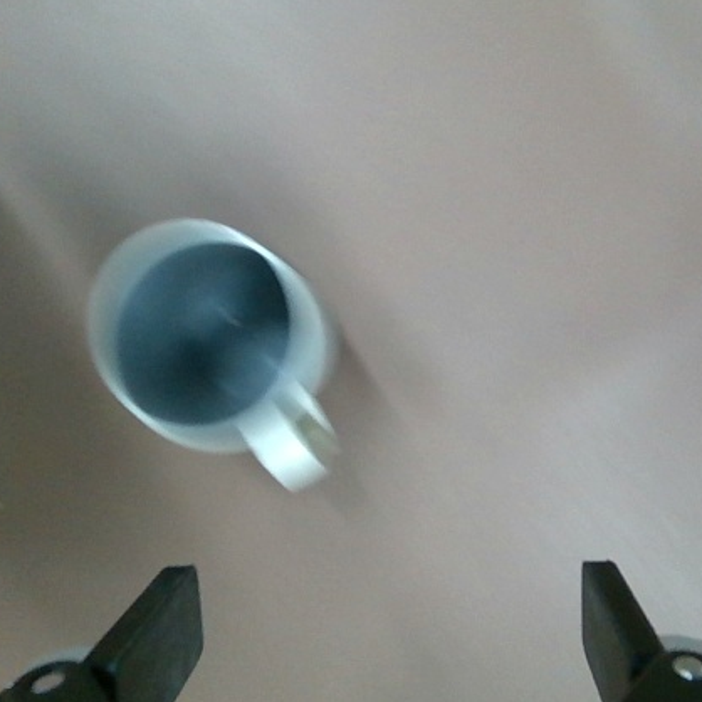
<question>The gripper needs to line up with the cup at (205, 335); what side-to-side move does that take (cm)? Roughly is fine. Tell me briefly.</question>
<answer>10 centimeters left.</answer>
<question>Along the viewing direction, how far away is the cup at (205, 335) (cm)? Roughly is fine. Answer in a sentence.</question>
<answer>That's 32 centimeters.</answer>
